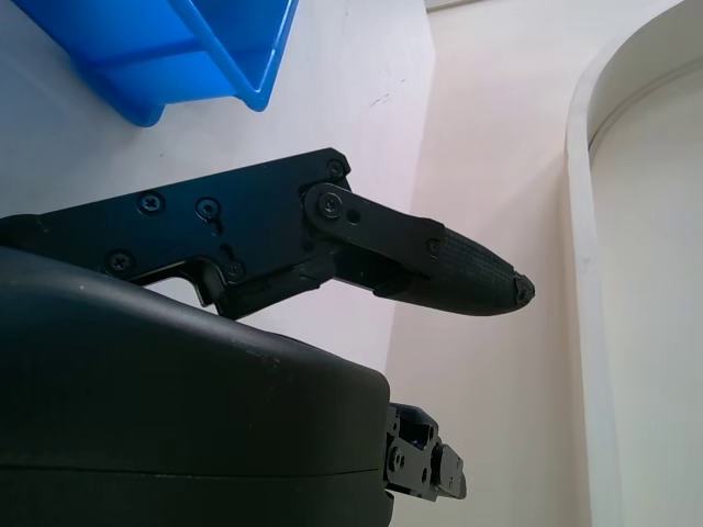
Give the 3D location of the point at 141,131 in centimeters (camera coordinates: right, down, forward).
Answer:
(-9.9, -6.0, 19.4)

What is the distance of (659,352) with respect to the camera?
452mm

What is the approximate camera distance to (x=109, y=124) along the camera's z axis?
0.18 m

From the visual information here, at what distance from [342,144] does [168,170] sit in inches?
7.86

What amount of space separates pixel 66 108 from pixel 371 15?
13.93 inches

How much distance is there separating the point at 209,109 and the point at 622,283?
1.542 ft

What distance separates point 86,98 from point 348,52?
0.889ft

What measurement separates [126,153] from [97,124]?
1.6 centimetres

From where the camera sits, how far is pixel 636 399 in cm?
44.8

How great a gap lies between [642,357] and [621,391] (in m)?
0.04

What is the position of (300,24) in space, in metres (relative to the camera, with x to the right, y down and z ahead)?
(-0.044, -0.177, 0.315)

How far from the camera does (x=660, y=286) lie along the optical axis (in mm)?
472

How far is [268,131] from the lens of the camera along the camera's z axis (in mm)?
281

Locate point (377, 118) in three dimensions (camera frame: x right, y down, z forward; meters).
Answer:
(0.018, -0.156, 0.460)

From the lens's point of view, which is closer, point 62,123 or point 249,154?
point 62,123

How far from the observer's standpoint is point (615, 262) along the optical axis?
0.50 meters

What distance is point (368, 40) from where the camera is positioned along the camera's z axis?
1.420ft

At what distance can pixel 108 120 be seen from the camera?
7.04 inches

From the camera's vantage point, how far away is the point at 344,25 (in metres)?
0.38
